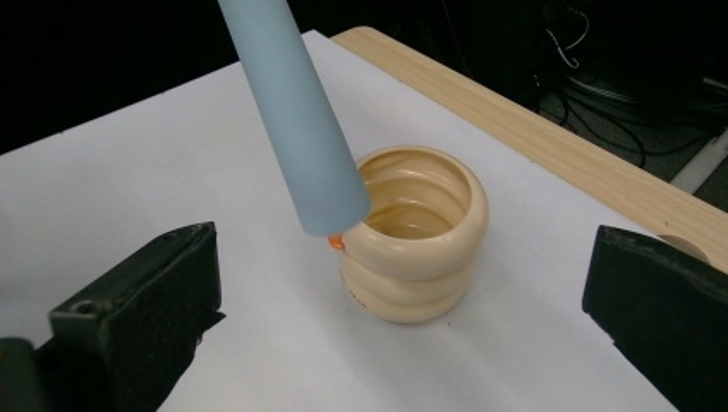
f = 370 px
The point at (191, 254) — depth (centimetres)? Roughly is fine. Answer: Looks like 7 cm.
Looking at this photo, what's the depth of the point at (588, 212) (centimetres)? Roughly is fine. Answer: I'd estimate 34 cm.
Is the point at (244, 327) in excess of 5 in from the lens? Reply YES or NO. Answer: YES
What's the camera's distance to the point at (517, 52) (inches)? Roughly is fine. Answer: About 48 in from the camera.
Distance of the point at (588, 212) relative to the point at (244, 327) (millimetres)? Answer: 315 mm or so.
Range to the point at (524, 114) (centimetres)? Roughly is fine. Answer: 47 cm from the camera.
